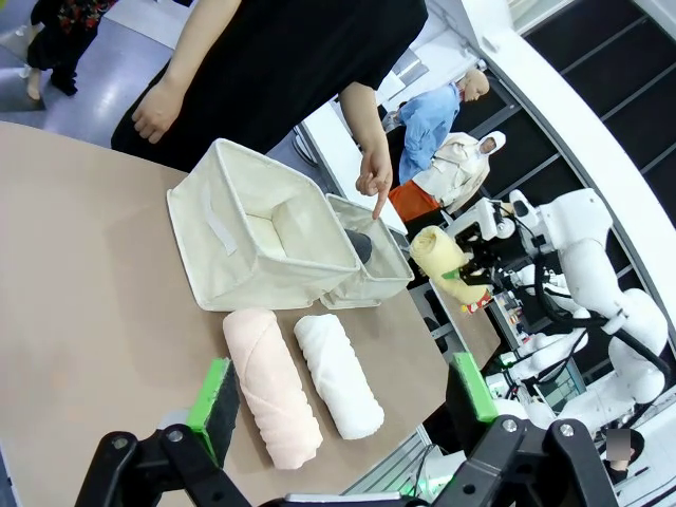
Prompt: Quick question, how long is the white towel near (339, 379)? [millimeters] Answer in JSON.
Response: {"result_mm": 213}

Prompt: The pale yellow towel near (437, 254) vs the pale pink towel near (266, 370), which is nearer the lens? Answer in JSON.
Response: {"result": "pale pink towel"}

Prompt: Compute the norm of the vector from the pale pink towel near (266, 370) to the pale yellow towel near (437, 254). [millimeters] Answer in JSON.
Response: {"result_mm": 379}

